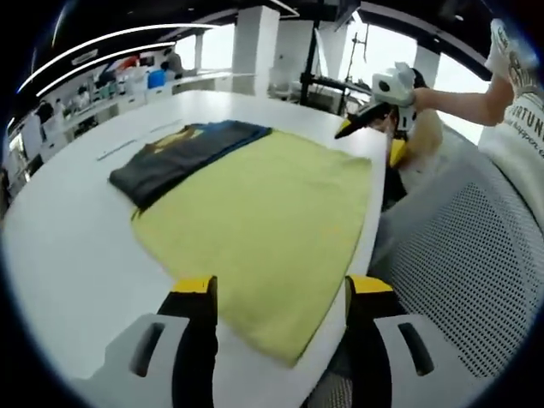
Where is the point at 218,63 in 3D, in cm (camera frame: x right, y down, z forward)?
(-159.6, -405.6, 394.4)

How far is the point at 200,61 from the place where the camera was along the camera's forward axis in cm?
402.1

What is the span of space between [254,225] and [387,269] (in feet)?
0.515

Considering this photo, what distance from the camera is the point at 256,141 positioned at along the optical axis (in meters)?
0.361

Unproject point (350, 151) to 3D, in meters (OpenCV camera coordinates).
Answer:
(0.179, -0.120, 0.377)

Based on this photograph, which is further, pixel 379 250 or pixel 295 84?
pixel 295 84

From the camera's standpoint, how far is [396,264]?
0.152 meters

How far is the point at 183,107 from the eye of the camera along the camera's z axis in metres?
0.595

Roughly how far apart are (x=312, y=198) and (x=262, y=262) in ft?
0.383

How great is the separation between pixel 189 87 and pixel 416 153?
3.323 metres

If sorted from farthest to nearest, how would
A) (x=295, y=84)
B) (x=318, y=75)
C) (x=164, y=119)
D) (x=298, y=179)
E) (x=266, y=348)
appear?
(x=295, y=84), (x=318, y=75), (x=164, y=119), (x=298, y=179), (x=266, y=348)

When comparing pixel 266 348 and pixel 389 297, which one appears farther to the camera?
pixel 266 348

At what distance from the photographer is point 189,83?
2397mm

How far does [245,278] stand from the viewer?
6.03 inches

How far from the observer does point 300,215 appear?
0.711 feet

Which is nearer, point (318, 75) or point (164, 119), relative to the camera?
point (164, 119)

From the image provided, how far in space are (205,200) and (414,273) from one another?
0.249 m

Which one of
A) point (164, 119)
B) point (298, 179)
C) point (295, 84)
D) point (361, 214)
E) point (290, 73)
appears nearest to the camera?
point (361, 214)

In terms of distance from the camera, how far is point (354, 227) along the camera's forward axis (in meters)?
0.208

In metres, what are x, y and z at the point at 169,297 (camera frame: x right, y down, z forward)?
(-0.056, 0.051, 0.078)

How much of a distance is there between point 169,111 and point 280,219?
67.2cm

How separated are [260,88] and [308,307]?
4.469 metres

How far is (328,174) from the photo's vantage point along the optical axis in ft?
0.953
